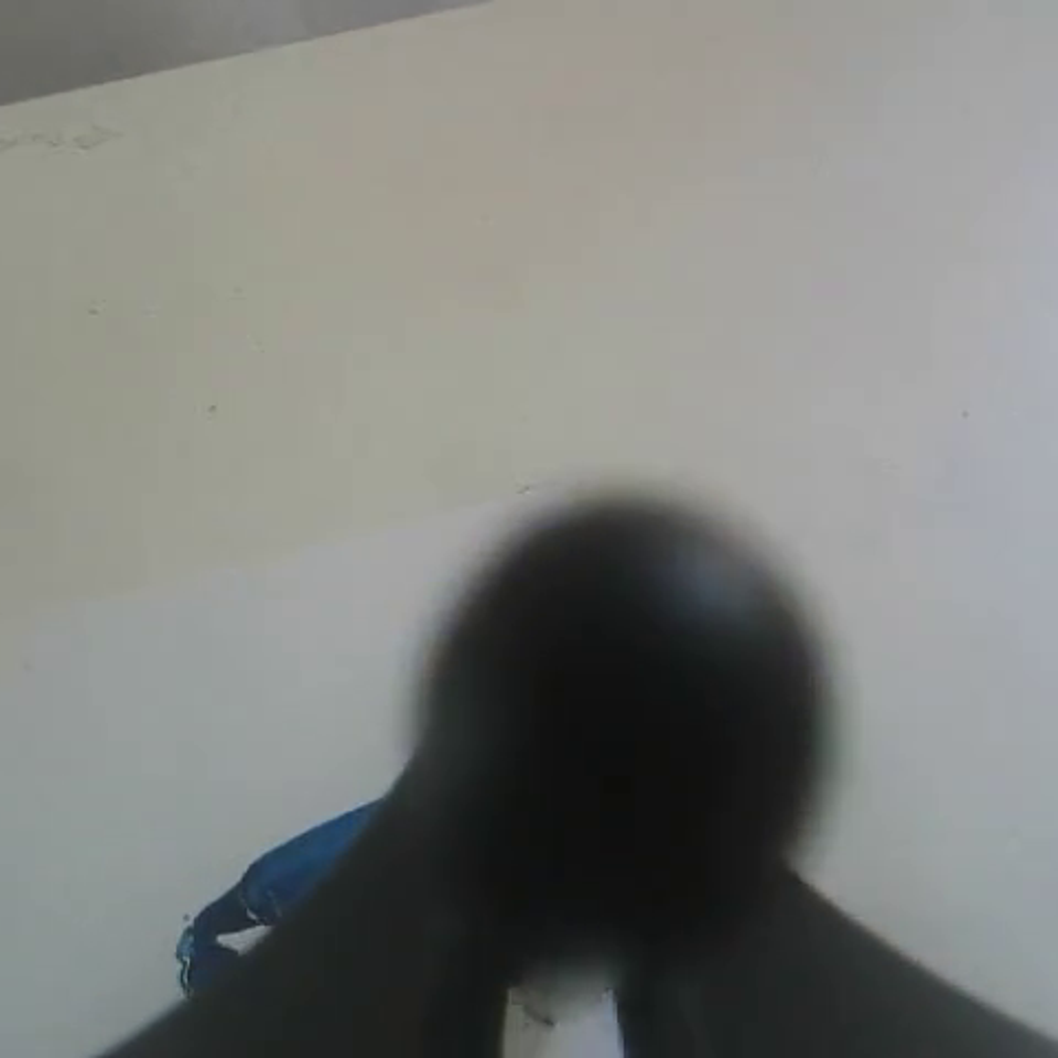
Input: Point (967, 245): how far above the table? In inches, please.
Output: It's 0.0 inches up.
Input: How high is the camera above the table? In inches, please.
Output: It's 12.3 inches up.
